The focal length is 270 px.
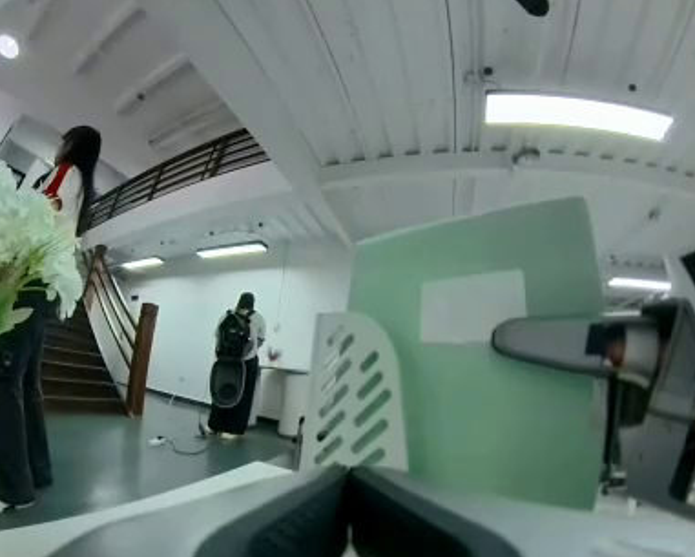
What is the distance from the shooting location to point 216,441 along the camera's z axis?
2.019 m

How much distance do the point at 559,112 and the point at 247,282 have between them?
3708 millimetres

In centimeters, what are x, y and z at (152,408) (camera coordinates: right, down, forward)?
(-248.4, 154.3, 276.3)

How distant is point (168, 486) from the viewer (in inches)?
41.87

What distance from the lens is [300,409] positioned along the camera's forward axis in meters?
2.561

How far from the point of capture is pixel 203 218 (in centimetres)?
307.6

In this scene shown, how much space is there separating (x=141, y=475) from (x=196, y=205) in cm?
275.3

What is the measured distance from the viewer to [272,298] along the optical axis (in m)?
3.535

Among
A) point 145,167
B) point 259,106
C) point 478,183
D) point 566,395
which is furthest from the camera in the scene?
point 145,167

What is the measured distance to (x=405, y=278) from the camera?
261 mm

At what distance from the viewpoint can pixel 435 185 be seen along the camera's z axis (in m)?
2.599

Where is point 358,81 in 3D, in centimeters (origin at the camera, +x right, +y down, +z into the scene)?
(7.6, -132.8, 171.3)

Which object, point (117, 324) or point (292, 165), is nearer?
point (292, 165)

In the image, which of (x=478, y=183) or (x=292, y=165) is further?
(x=478, y=183)

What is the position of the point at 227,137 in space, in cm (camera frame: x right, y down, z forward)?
(-157.8, -193.2, 344.1)

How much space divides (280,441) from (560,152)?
359.0 centimetres

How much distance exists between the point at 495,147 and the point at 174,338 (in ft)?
15.395

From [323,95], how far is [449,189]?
4.711ft

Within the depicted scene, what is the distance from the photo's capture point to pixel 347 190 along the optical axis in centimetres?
280.2

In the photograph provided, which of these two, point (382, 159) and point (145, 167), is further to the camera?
point (145, 167)

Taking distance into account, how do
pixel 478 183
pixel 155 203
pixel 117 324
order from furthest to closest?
pixel 155 203, pixel 117 324, pixel 478 183

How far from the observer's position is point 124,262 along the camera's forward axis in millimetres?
4224

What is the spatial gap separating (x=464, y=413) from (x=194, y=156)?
4.528 metres
